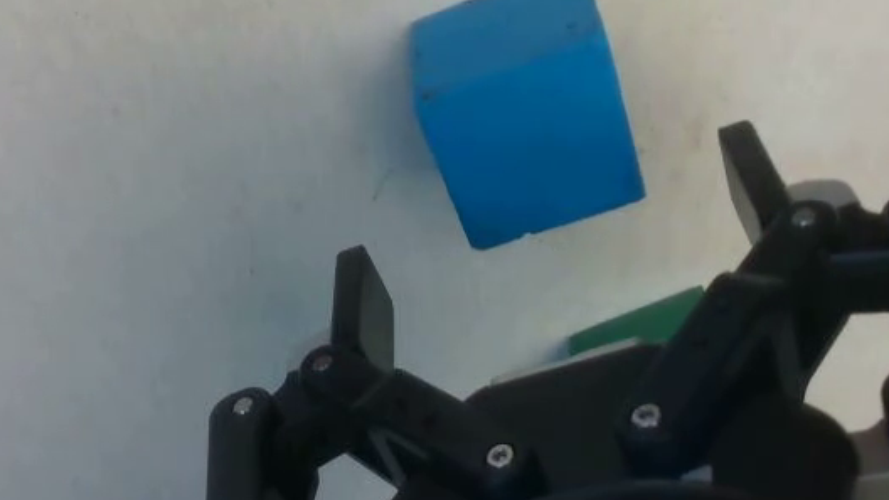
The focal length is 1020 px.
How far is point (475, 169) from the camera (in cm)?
26.6
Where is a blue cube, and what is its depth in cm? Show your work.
Position in the image: (522, 115)
Edge pixels: (429, 140), (617, 77)
Size in the image = sqrt((617 - 429)^2 + (140 - 77)^2) = 198 px
Actual size: about 4.9 cm
Depth = focal length * actual size / size in the image = 1020 * 4.9 / 198 = 25.2 cm
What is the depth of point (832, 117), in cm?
31.4
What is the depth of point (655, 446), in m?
0.135
